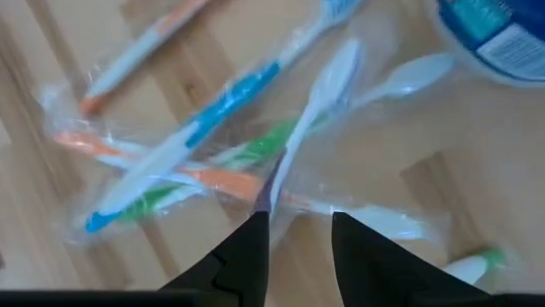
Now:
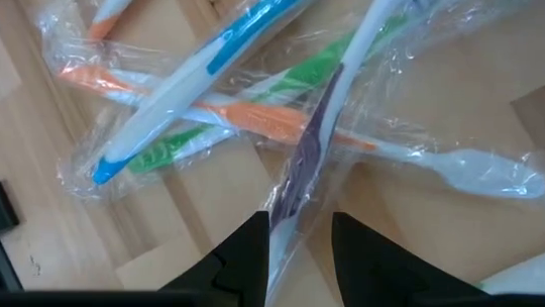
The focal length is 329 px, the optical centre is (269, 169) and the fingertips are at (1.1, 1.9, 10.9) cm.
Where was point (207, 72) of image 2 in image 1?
[186, 145]
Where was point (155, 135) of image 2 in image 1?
[142, 192]
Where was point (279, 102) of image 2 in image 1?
[239, 168]
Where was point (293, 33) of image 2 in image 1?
[249, 117]
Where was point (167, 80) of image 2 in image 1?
[154, 150]
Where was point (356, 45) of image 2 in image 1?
[298, 131]
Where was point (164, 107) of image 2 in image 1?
[151, 171]
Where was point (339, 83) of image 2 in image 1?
[283, 159]
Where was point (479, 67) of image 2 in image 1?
[379, 148]
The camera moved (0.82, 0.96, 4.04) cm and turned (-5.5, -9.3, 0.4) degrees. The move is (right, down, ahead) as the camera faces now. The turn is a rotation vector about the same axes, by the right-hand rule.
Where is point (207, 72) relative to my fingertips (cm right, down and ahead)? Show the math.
In image 1: (186, 145)
Lens distortion: small
Without the rotation = (186, 145) rotated by (5.5, 9.3, -0.4) degrees = (240, 114)
Shift in y = 114 - 72 = 42 px
Pixels from centre = 114 - 169 = -55 px
Depth = (focal length · move down - pixels from centre · move ahead) / shift = (329 · 0.96 - (-55) · 4.04) / 42 = (315.84 - (-222.2)) / 42 = 538.04 / 42 = 12.8 cm
Right of the camera = (x - centre x) · depth / focal length = (207 - 269) · 12.8 / 329 = -2.4 cm
Down from the camera = (y - centre y) · depth / focal length = (72 - 169) · 12.8 / 329 = -3.8 cm
From the fingertips = (right, down, depth) - fingertips = (-2.4, -3.8, 12.8) - (1.1, 1.9, 10.9) = (-3.5, -5.7, 1.9) cm
Would the fingertips close on that exact spot? no
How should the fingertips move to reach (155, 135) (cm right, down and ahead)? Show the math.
In image 1: (142, 192)
Lens distortion: small
Without the rotation = (142, 192) rotated by (5.5, 9.3, -0.4) degrees = (201, 161)
Shift in x = 201 - 155 = 46 px
Pixels from centre = 201 - 269 = -68 px
Depth = (focal length · move right - pixels from centre · move ahead) / shift = (329 · 0.82 - (-68) · 4.04) / 46 = (269.78 - (-274.72)) / 46 = 544.5 / 46 = 11.8 cm
Right of the camera = (x - centre x) · depth / focal length = (155 - 269) · 11.8 / 329 = -4.1 cm
Down from the camera = (y - centre y) · depth / focal length = (135 - 169) · 11.8 / 329 = -1.2 cm
From the fingertips = (right, down, depth) - fingertips = (-4.1, -1.2, 11.8) - (1.1, 1.9, 10.9) = (-5.2, -3.1, 0.9) cm
Would the fingertips close on that exact spot? no
